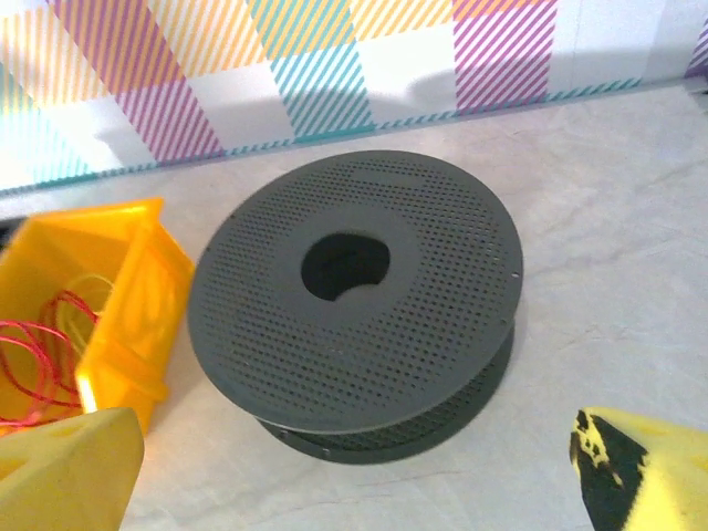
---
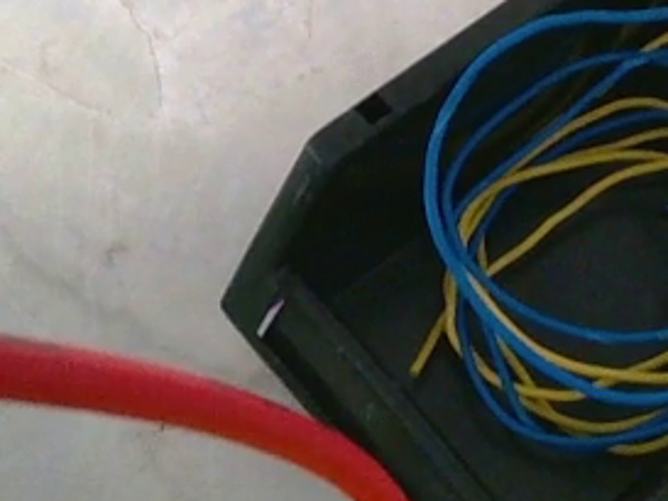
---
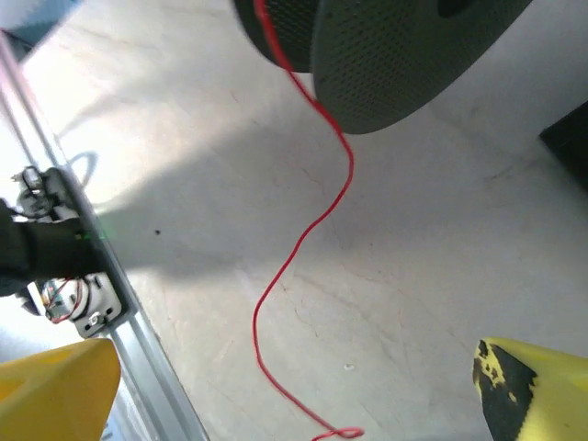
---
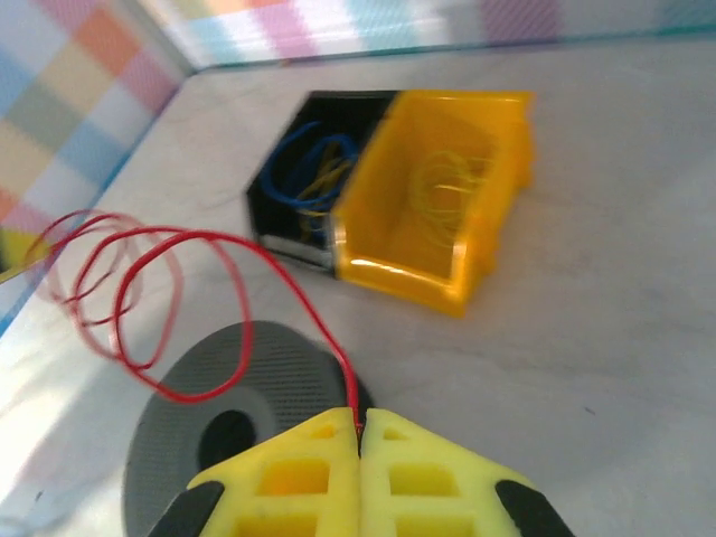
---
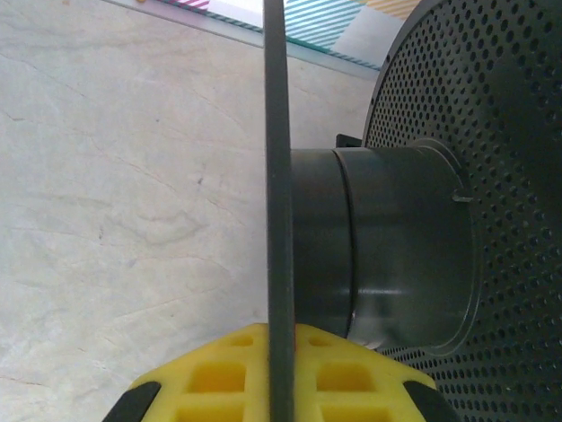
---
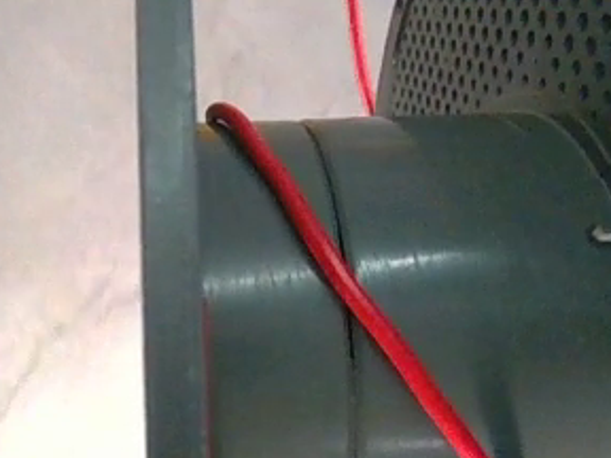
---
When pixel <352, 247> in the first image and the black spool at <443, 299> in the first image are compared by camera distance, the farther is pixel <352, 247> in the first image.
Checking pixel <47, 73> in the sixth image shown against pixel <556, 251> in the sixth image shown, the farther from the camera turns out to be pixel <47, 73> in the sixth image shown.
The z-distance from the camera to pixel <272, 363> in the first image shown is 0.227 m.
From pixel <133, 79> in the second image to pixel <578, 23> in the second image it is 0.160 m.
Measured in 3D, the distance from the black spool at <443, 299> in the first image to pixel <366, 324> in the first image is 0.042 m.
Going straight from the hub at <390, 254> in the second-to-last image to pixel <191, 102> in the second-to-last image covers 0.352 m.
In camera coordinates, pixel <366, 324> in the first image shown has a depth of 0.229 m.
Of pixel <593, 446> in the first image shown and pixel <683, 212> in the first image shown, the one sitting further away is pixel <683, 212> in the first image shown.
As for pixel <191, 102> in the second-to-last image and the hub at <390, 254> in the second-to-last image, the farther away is pixel <191, 102> in the second-to-last image.
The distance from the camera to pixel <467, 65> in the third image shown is 0.220 m.
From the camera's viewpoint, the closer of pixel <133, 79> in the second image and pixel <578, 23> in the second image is pixel <578, 23> in the second image.
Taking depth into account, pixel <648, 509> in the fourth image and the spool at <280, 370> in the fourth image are 0.249 m apart.
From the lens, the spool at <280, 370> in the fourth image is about 0.331 m away.
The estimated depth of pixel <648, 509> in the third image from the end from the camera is 0.255 m.
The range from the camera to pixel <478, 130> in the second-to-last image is 0.111 m.
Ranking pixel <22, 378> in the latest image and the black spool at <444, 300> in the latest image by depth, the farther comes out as pixel <22, 378> in the latest image.
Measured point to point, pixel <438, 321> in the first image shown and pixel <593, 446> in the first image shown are 0.136 m apart.
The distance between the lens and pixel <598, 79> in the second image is 0.272 m.
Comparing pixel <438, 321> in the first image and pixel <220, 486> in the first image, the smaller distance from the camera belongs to pixel <438, 321> in the first image.
